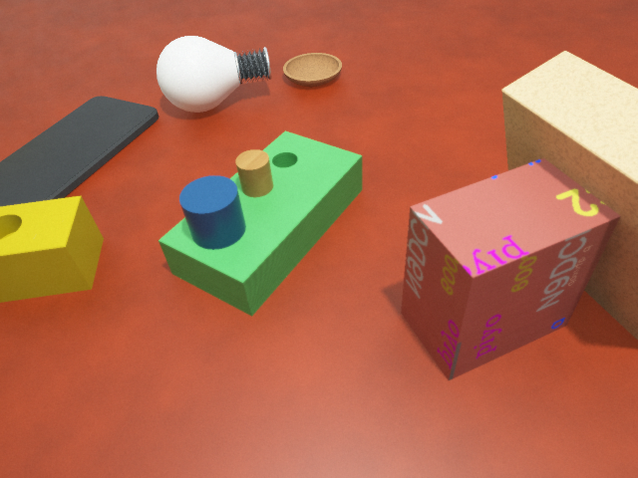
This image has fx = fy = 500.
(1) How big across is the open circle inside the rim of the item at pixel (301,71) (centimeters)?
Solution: 4.6
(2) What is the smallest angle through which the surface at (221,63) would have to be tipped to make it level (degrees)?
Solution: 55
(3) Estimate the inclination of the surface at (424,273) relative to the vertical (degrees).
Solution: 0
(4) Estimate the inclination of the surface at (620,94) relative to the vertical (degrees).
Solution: 73
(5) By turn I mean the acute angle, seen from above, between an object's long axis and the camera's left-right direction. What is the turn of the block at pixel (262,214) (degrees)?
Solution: 57
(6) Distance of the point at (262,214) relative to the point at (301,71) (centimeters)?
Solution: 21.6
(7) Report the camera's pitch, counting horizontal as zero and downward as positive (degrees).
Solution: 45
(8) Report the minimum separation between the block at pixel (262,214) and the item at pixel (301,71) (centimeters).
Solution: 10.0
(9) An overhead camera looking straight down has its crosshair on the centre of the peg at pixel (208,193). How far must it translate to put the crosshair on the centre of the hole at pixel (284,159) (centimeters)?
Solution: 6.9
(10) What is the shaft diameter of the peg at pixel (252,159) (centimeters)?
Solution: 1.9
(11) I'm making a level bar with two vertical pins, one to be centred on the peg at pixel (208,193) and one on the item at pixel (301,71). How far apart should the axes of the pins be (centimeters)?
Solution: 22.2
